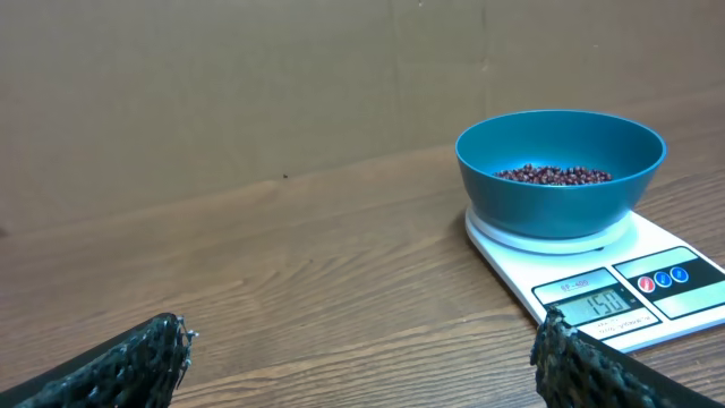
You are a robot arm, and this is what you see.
Q1. From fingertips to the display near (597, 305), what's the distance in m? Answer in a sentence.
A1. I'd put it at 0.252 m.

Q2. Is it a move to the right to line the TCP up with the scale near (632, 285)? Return a boolean.
A2. true

Q3. How far do I need to slide sideways to line up with the bowl near (560, 137) in m? Tell me briefly.
A3. 0.210 m right, more or less.

Q4. how far ahead along the gripper direction is the bowl near (560, 137)
I need it in m. Tell me briefly.
A4. About 0.313 m, forward only.

